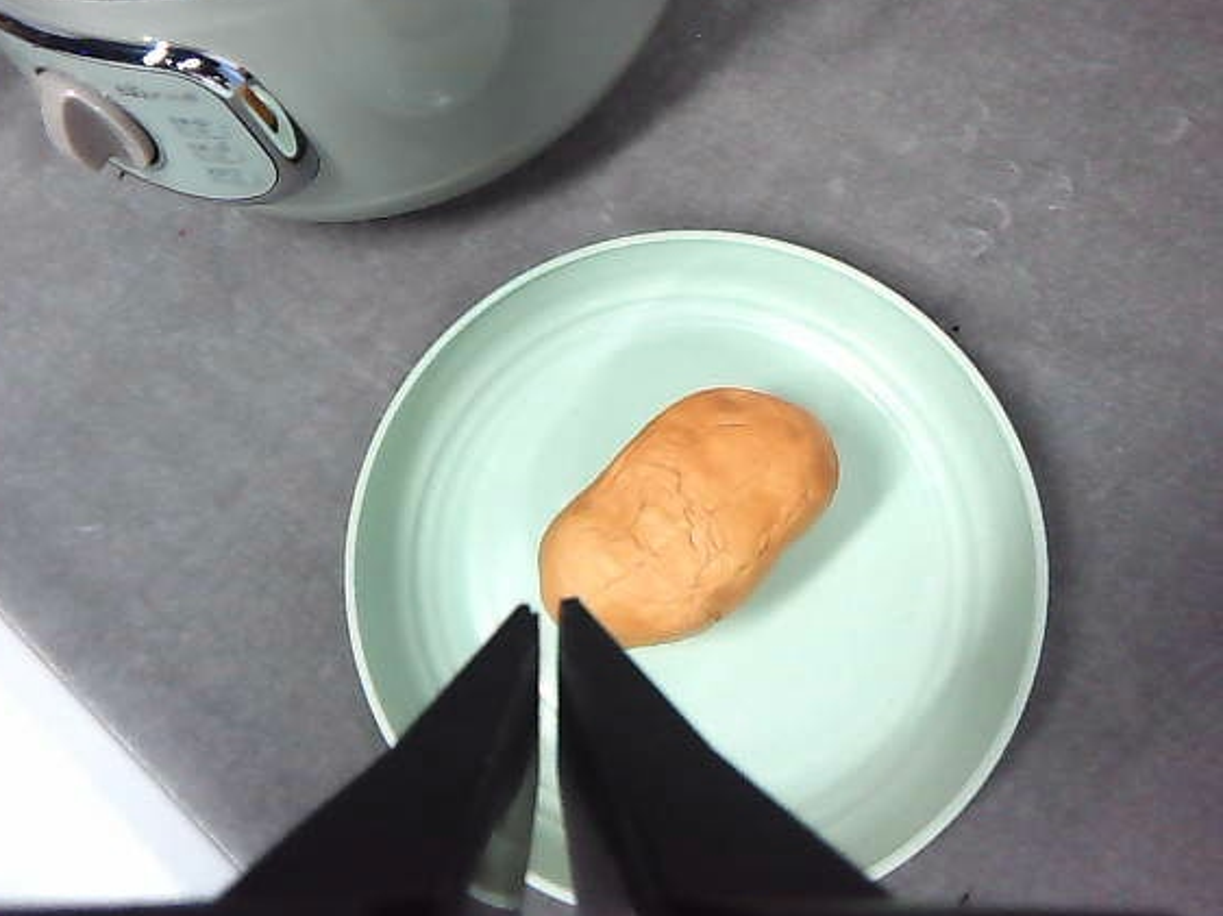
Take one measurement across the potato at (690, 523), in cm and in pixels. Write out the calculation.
True size ≈ 5.0 cm
Edge pixels: (619, 453), (755, 588)
Size in the image = √((755 − 619)² + (588 − 453)²) = 192 px
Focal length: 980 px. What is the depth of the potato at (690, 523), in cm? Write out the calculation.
Depth = focal length × true size ÷ size in the image = 980 × 5.0 ÷ 192 = 25.5 cm
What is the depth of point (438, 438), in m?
0.32
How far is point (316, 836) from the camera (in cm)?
7.4
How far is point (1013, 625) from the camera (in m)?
0.27
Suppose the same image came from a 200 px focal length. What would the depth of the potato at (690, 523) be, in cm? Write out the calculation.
Depth = focal length × true size ÷ size in the image = 200 × 5.0 ÷ 192 = 5.2 cm
